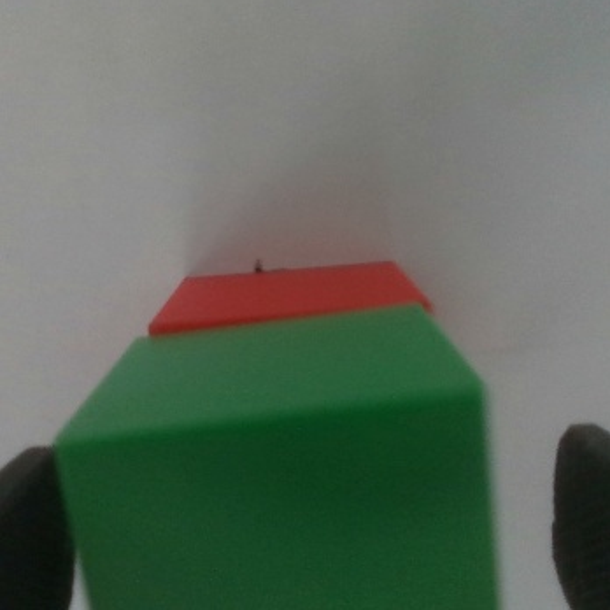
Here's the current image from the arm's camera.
How much should the claw move across and up or down to aim at the green cube?
Left 0.7 cm / up 1.4 cm.
